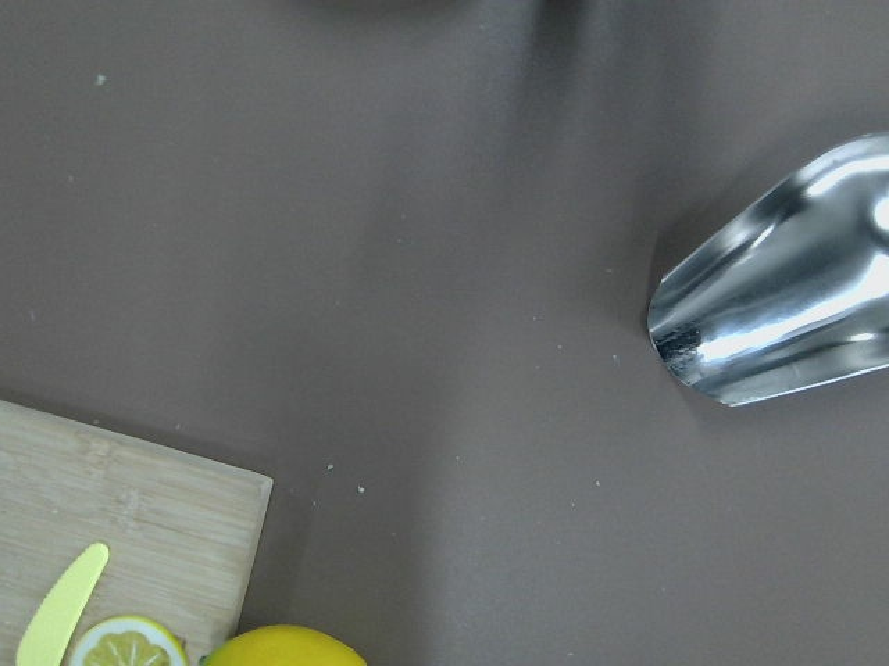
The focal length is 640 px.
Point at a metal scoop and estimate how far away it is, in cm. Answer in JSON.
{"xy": [773, 311], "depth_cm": 29.4}
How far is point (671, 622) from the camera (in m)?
0.32
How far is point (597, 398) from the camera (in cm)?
31.8
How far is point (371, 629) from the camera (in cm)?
32.5
